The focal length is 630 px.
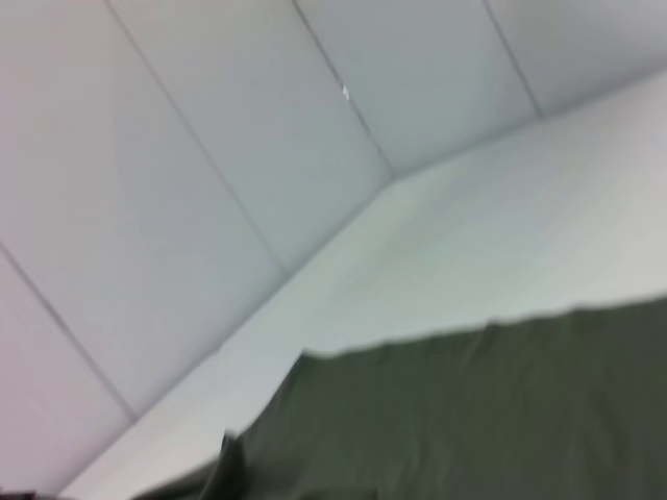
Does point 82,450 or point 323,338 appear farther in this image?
point 82,450

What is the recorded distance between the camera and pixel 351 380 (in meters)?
0.66

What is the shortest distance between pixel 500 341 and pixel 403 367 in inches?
4.24

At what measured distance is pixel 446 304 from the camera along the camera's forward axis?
69.2cm

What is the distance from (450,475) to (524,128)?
84.2cm

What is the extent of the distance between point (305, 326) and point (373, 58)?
641 mm

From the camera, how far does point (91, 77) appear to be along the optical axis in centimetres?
104.7

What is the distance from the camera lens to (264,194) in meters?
1.23

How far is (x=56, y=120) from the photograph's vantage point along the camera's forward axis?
1000mm

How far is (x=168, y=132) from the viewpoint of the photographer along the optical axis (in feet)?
3.66

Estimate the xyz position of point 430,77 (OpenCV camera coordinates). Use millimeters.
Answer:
(178, -341, 1237)

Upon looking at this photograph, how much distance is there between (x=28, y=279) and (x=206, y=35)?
0.56 meters

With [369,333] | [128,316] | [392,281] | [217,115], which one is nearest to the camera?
[369,333]

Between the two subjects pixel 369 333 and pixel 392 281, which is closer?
pixel 369 333

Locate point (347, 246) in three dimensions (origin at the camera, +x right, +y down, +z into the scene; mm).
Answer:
(15, -11, 1177)

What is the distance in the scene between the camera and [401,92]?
1295 mm

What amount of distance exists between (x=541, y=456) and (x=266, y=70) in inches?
40.78

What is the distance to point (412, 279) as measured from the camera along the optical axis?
823 millimetres

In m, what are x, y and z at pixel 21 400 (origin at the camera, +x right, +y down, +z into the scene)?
(-0.451, 0.210, 0.904)

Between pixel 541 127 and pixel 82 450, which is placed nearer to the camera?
pixel 82 450

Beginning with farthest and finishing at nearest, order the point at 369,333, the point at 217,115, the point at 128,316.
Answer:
the point at 217,115 → the point at 128,316 → the point at 369,333

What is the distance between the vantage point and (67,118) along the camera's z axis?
1.01 meters

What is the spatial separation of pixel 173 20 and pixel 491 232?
732 millimetres
